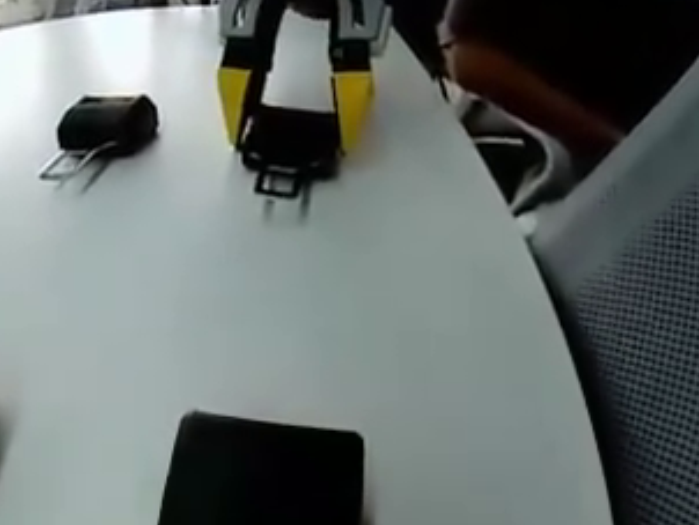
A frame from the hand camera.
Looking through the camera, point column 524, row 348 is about 19 cm away.
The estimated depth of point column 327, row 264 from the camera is 20 cm.
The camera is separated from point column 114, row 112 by 25 cm.
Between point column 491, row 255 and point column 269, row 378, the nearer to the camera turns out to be point column 269, row 378.
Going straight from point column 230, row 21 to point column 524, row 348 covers 24 cm.
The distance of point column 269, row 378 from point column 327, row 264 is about 6 cm.
